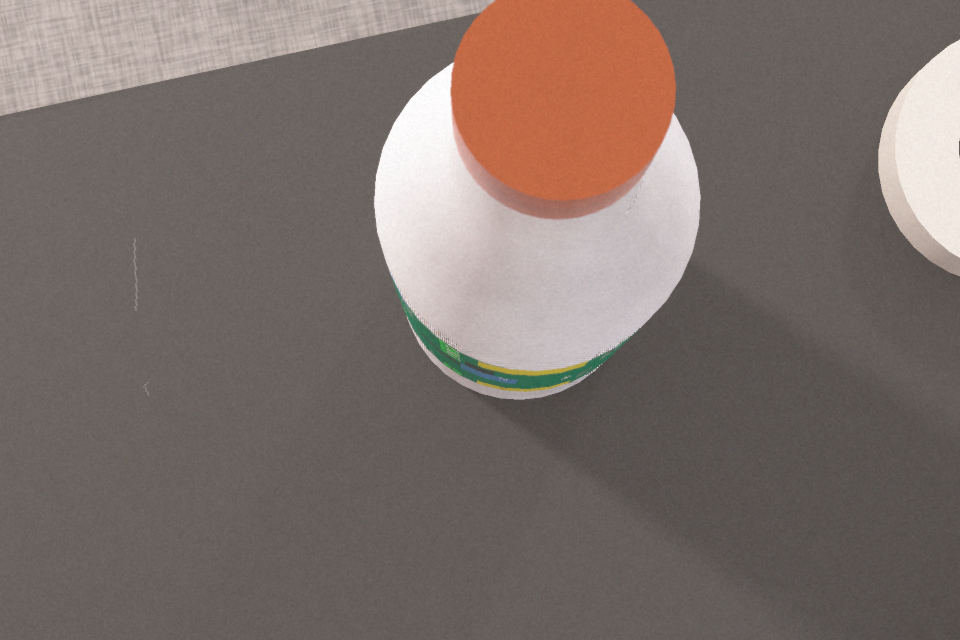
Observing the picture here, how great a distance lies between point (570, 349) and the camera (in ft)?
1.07

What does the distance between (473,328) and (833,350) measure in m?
0.17

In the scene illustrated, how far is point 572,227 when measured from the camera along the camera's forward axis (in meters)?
0.27

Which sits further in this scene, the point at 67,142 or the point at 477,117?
the point at 67,142

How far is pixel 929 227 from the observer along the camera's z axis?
45.3 centimetres

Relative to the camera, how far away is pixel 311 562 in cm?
46.3

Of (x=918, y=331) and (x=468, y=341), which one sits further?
(x=918, y=331)

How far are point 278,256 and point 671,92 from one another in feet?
0.80

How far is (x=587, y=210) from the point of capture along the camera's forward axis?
25.1 cm

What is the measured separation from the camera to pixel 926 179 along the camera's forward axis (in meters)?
0.45

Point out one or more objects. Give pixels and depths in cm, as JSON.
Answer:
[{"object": "bottle", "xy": [539, 195], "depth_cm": 23.9}]

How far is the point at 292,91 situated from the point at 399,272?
6.27 inches

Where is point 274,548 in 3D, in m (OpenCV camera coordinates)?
(-0.053, 0.059, 0.464)

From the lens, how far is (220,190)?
1.549 feet

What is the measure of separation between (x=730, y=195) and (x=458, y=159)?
216 millimetres

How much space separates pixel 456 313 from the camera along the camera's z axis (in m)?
0.32

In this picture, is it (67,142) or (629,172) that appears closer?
(629,172)

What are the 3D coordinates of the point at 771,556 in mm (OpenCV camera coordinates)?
(75, 61, 464)
